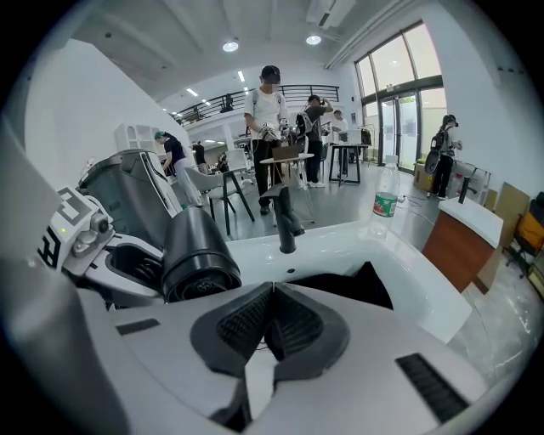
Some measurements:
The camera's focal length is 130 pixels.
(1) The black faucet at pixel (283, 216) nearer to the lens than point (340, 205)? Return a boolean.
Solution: true
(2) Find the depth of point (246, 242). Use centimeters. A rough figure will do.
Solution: 38 cm
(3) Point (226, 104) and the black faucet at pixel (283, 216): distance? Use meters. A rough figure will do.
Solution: 5.81 m
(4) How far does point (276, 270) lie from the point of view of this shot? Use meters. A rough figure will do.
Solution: 0.31 m
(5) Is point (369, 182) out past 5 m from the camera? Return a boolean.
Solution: false
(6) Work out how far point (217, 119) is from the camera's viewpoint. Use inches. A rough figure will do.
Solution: 153 in
